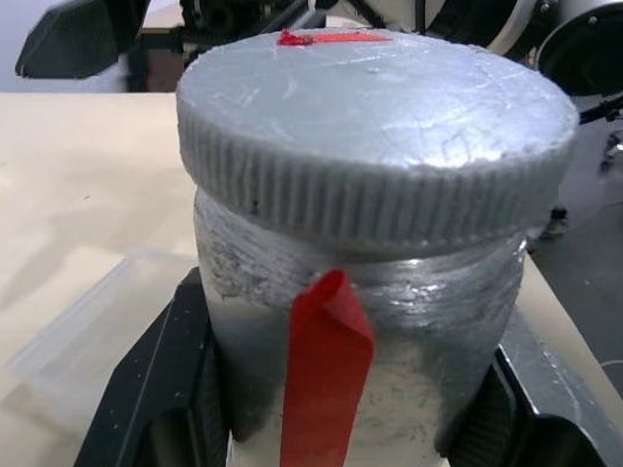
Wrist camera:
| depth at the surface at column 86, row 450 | 0.055 meters. |
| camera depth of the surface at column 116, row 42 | 0.172 meters. |
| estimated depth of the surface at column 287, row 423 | 0.061 meters. |
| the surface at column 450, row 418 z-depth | 0.066 meters. |
